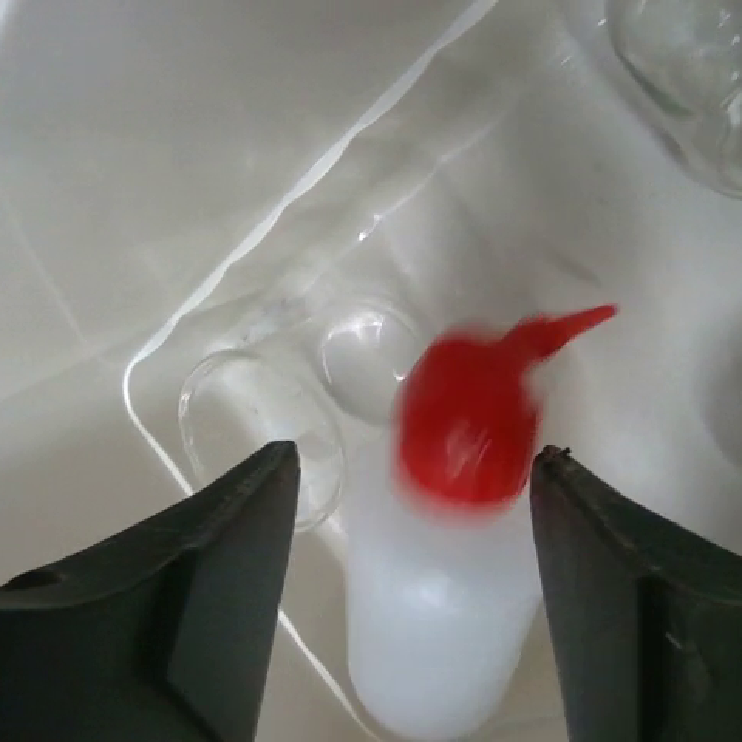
What's the camera's distance to the white squeeze bottle? Measure in cm. Answer: 14.9 cm.
Work out how far left or right the white squeeze bottle is from the claw. Measure in cm. Answer: Right 0.2 cm.
